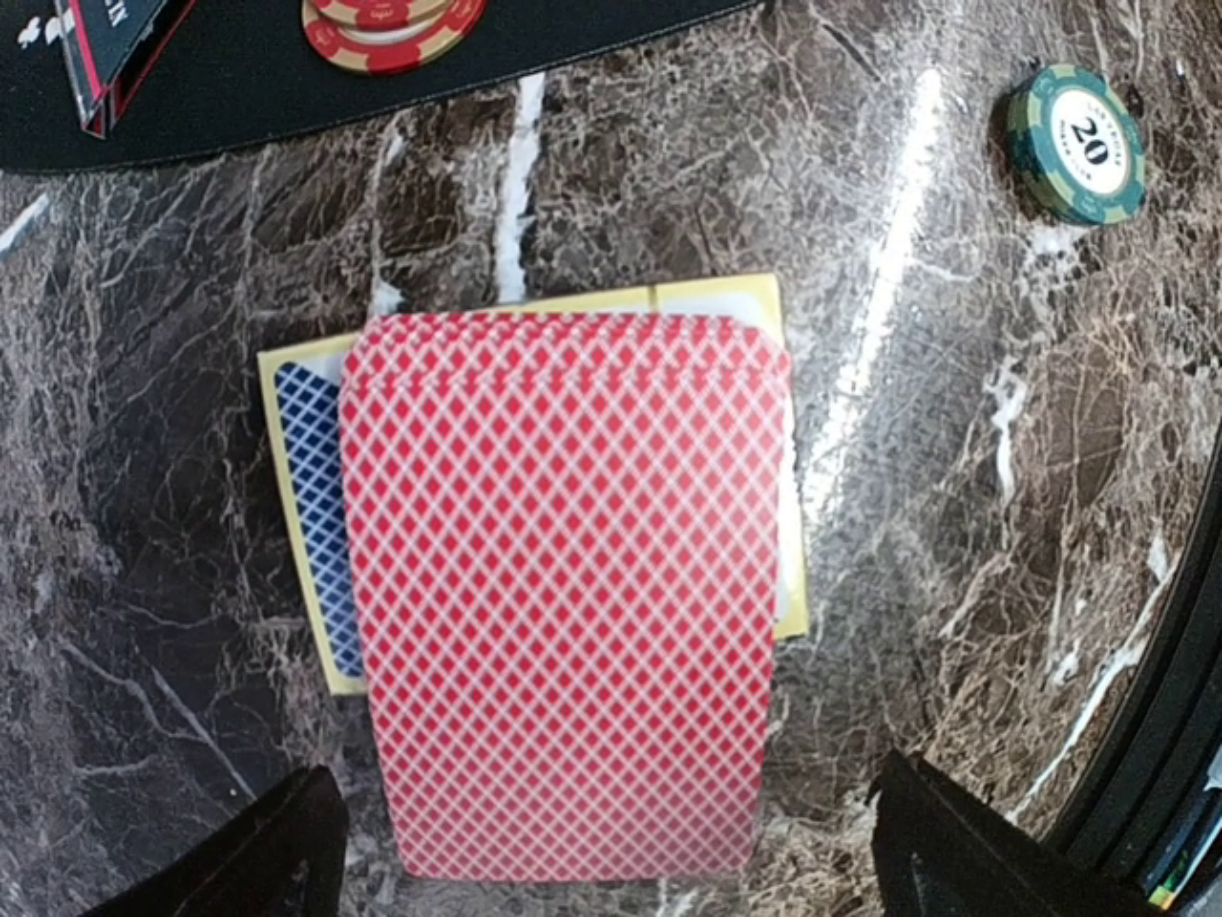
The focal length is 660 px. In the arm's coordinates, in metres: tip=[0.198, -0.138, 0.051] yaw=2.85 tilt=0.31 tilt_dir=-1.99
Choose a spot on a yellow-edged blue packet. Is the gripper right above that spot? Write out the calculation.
Yellow-edged blue packet: at (308, 497)
Where the gripper would land: (608, 787)
Gap right in the image ≈ -0.051 m
Gap up in the image ≈ 0.047 m
Image right, in the arm's axes = (cos(yaw), sin(yaw)) = (cos(2.85), sin(2.85)) = (-0.958, 0.287)
Image up, in the arm's axes = (-sin(yaw), cos(yaw)) = (-0.287, -0.958)
Move = gap right × image right + gap up × image up = -0.051 × (-0.958, 0.287) + 0.047 × (-0.287, -0.958) = (0.035, -0.060) m
New position = tip + move = (0.198, -0.138) + (0.035, -0.060) = (0.233, -0.198) m
Distance to move = √(0.035² + (-0.060)²) = 0.069 m
Lined up (within 0.02 m)? 0.069 ≥ 0.02, so no
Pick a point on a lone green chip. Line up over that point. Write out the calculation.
Lone green chip: at (1074, 140)
Where the gripper would land: (608, 787)
Gap right in the image ≈ 0.109 m
Gap up in the image ≈ 0.123 m
Image right, in the arm's axes = (cos(yaw), sin(yaw)) = (cos(2.85), sin(2.85)) = (-0.958, 0.287)
Image up, in the arm's axes = (-sin(yaw), cos(yaw)) = (-0.287, -0.958)
Move = gap right × image right + gap up × image up = 0.109 × (-0.958, 0.287) + 0.123 × (-0.287, -0.958) = (-0.140, -0.087) m
New position = tip + move = (0.198, -0.138) + (-0.140, -0.087) = (0.058, -0.225) m
Distance to move = √((-0.140)² + (-0.087)²) = 0.165 m
Lined up before the move (within 0.02 m)? 0.165 ≥ 0.02, so no
